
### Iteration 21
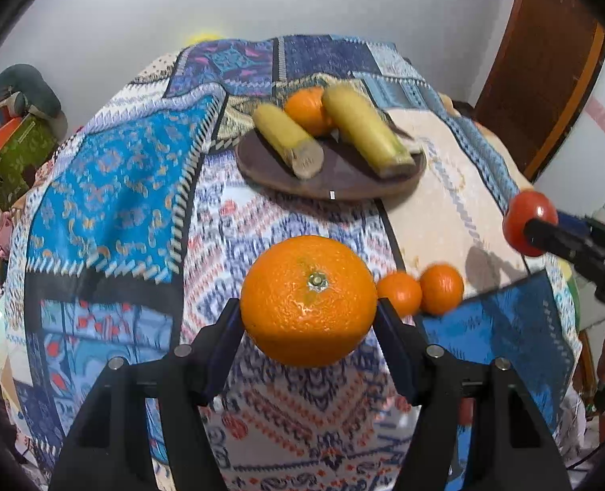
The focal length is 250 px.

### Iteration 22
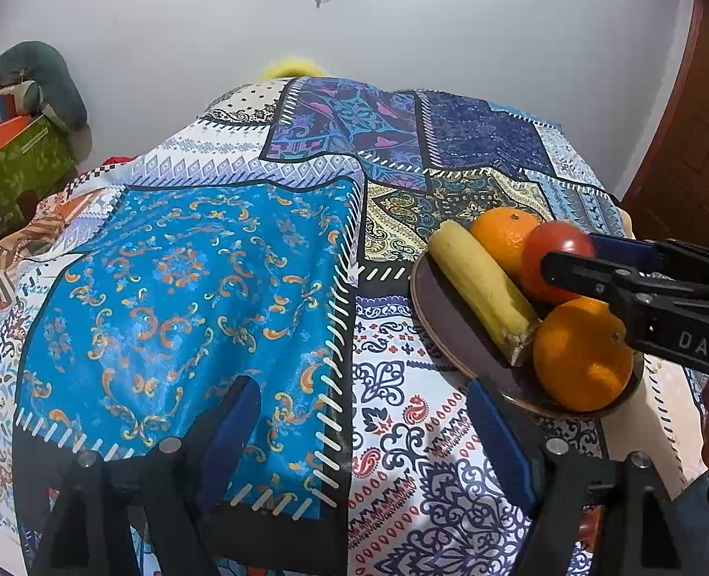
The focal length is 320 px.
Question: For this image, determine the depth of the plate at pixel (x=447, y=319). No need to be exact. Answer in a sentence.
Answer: The depth is 8 in.

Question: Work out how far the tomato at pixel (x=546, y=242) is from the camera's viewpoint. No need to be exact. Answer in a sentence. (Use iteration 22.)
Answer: Its depth is about 6 in.

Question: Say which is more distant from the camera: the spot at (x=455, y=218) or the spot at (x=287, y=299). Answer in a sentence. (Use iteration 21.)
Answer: I think the spot at (x=455, y=218).

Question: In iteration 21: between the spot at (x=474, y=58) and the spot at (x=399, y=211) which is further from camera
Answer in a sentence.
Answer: I think the spot at (x=474, y=58).

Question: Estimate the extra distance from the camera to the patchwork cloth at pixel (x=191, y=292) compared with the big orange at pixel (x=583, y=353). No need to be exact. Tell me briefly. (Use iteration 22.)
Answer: Just about 2 in.

